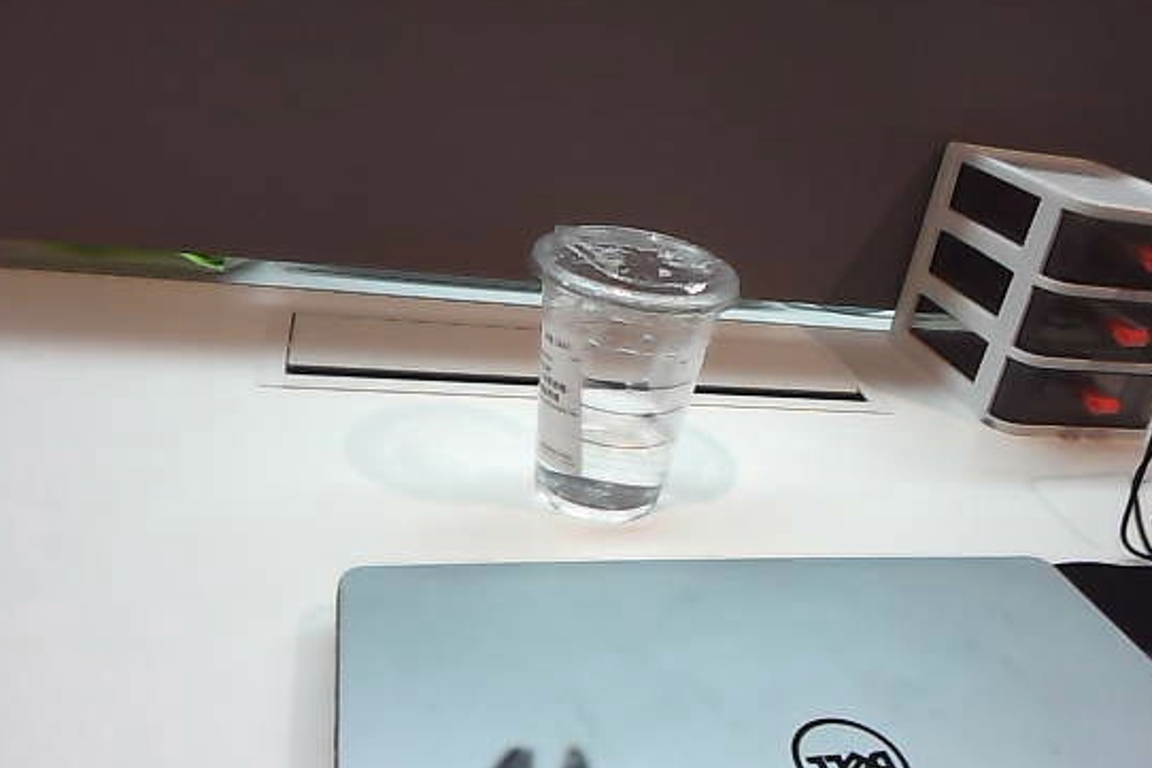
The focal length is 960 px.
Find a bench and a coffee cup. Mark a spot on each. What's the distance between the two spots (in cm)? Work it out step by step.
Bench: at (132, 528), depth: about 39.3 cm
Coffee cup: at (628, 375), depth: about 42.1 cm
Gap across the image: about 21.0 cm
Depth gap = 42.1 - 39.3 = 2.8 cm
Total distance = sqrt(gap across the image^2 + depth gap^2) = sqrt(21.0^2 + 2.8^2) = 21.2 cm
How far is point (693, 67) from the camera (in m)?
0.64
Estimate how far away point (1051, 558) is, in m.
0.51
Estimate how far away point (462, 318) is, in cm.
66.2
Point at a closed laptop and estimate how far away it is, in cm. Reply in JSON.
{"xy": [793, 739], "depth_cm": 32.2}
